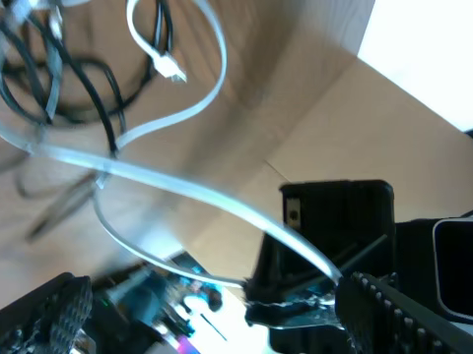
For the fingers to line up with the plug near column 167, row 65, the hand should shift 1.6 in left.
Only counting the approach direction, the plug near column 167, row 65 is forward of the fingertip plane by 8.4 in.
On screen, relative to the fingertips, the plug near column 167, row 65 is higher.
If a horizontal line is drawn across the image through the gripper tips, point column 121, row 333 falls below it.
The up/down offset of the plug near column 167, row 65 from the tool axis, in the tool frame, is 1.5 in up.
